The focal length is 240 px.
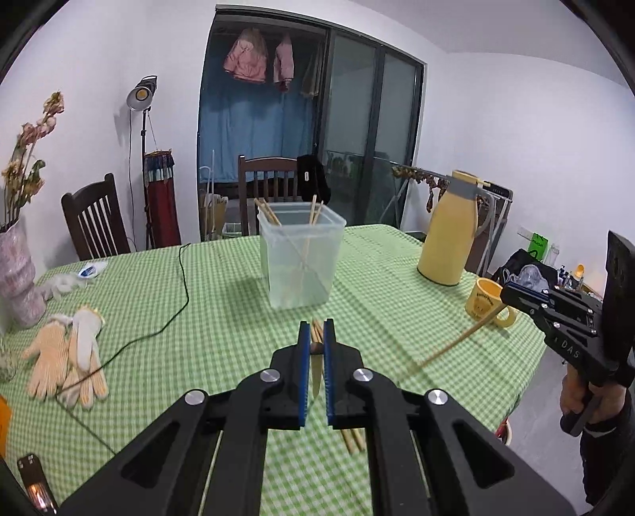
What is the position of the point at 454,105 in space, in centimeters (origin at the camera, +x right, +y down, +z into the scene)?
(169.6, -196.9, 211.8)

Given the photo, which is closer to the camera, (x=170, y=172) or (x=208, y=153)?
(x=170, y=172)

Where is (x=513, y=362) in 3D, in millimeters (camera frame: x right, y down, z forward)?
(418, 199, 356)

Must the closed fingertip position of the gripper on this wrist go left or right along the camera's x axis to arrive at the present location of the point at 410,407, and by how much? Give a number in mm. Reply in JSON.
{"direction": "right", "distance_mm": 32}

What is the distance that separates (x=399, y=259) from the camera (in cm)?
71.5

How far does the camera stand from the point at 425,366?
1.166 feet

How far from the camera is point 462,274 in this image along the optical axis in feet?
2.199

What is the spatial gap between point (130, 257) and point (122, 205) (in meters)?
1.034

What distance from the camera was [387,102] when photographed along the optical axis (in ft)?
6.868

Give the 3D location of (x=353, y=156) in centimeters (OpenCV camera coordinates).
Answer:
(40.0, -115.5, 232.5)

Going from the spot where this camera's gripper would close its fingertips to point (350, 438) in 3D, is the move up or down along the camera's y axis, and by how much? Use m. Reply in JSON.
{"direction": "down", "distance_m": 0.181}

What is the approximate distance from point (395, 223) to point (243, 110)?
2.421 meters

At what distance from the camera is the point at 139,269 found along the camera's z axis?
0.529 meters

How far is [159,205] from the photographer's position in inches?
54.57

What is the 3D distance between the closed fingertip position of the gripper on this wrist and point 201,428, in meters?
0.083

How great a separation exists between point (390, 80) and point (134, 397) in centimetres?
298.6

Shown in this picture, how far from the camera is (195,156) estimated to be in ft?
5.193

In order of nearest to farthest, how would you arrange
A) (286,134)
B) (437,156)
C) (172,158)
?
(172,158), (437,156), (286,134)

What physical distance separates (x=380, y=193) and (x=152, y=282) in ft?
8.692

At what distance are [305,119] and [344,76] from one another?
1.068 m

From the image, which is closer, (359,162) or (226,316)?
(226,316)

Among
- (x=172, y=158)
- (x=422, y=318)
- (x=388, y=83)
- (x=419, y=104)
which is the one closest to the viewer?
(x=422, y=318)

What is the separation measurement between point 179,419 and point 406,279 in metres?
0.632

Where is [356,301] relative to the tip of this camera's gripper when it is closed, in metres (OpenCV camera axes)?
(0.088, 0.037, 0.374)

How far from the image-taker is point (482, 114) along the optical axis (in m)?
1.839

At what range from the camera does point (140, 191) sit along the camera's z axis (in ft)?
4.435

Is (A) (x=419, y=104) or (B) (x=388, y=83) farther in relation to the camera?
(A) (x=419, y=104)
